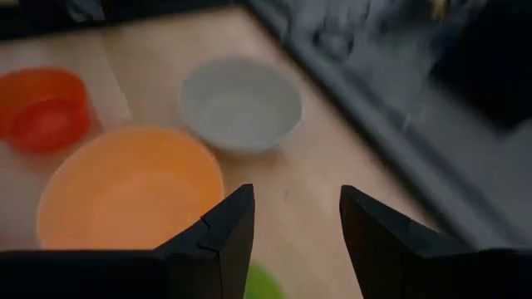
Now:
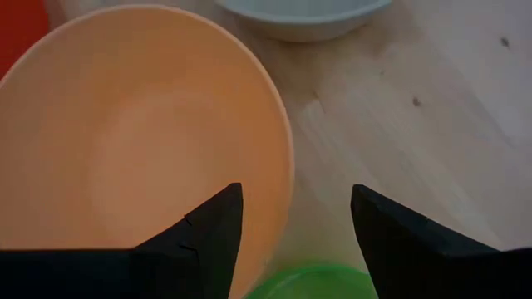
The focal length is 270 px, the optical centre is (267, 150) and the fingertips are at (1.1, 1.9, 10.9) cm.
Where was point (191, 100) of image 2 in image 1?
[170, 179]
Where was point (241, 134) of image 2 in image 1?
[196, 199]
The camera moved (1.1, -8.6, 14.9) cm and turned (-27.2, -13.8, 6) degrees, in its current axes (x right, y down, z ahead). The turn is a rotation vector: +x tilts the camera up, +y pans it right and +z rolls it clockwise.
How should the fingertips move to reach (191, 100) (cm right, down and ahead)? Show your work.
Same point in image 1: (170, 179)
Lens distortion: small
With the camera's turn undone = (170, 179) rotated by (27.2, 13.8, -6) degrees = (233, 55)
Disparity in y = 55 − 100 = -45 px
Pixels from centre = 55 − 150 = -95 px
Depth = (focal length × move down − pixels from centre × move ahead) / disparity = (270 × (-8.6) − (-95) × 14.9) / (-45) = (-2322 − (-1415.5)) / (-45) = -906.5 / (-45) = 20.1 cm
Right of the camera = (x − centre x) × depth / focal length = (191 − 267) × 20.1 / 270 = -5.7 cm
Down from the camera = (y − centre y) × depth / focal length = (100 − 150) × 20.1 / 270 = -3.7 cm
From the fingertips = (right, down, depth) − fingertips = (-5.7, -3.7, 20.1) − (1.1, 1.9, 10.9) = (-6.8, -5.6, 9.2) cm
Would closing now pinch that exact spot? no
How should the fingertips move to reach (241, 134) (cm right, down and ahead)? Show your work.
Same point in image 1: (196, 199)
Lens distortion: small
With the camera's turn undone = (196, 199) rotated by (27.2, 13.8, -6) degrees = (261, 72)
Disparity in y = 72 − 134 = -62 px
Pixels from centre = 72 − 150 = -78 px
Depth = (focal length × move down − pixels from centre × move ahead) / disparity = (270 × (-8.6) − (-78) × 14.9) / (-62) = (-2322 − (-1162.2)) / (-62) = -1159.8 / (-62) = 18.7 cm
Right of the camera = (x − centre x) × depth / focal length = (241 − 267) × 18.7 / 270 = -1.8 cm
Down from the camera = (y − centre y) × depth / focal length = (134 − 150) × 18.7 / 270 = -1.1 cm
From the fingertips = (right, down, depth) − fingertips = (-1.8, -1.1, 18.7) − (1.1, 1.9, 10.9) = (-2.9, -3.0, 7.8) cm
Would closing now pinch that exact spot? no
